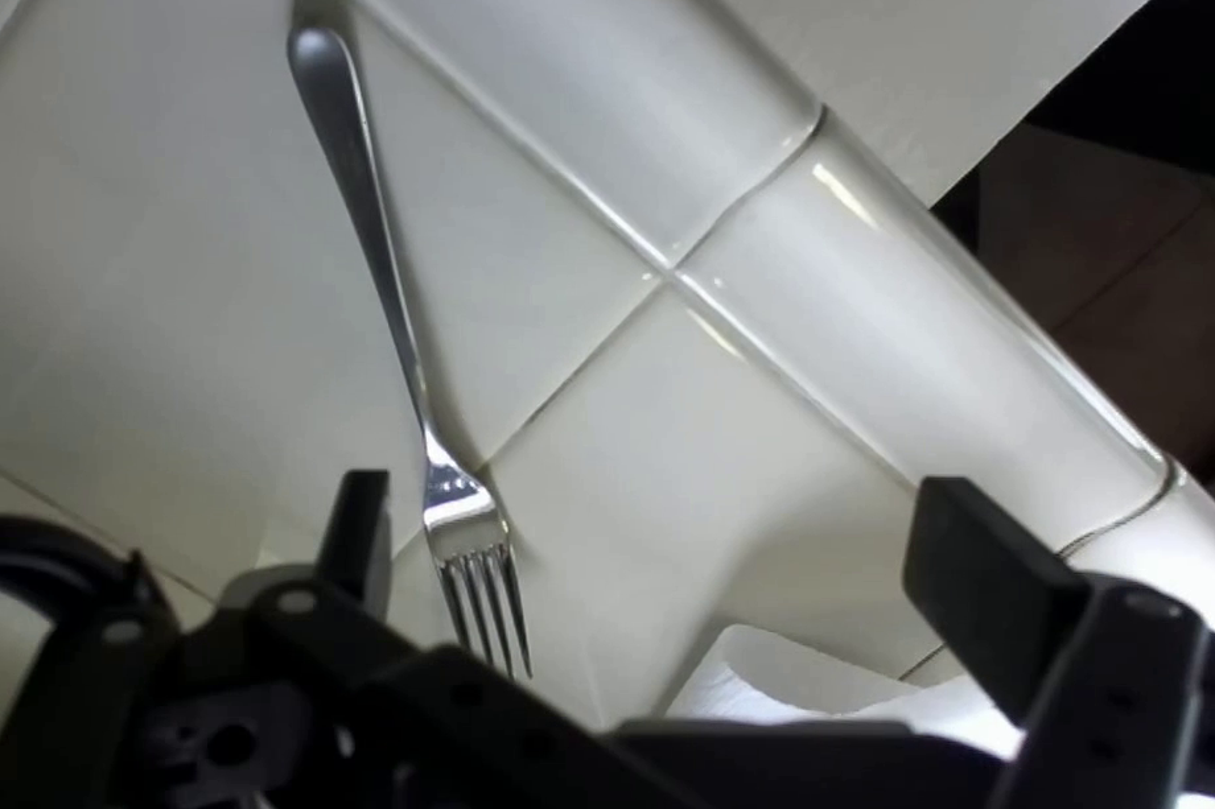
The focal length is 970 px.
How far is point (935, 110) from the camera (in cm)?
33.2
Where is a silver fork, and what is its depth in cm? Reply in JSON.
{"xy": [464, 520], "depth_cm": 26.8}
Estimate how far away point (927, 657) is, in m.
0.30
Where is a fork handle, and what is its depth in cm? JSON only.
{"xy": [322, 65], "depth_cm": 21.7}
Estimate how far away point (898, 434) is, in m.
0.27
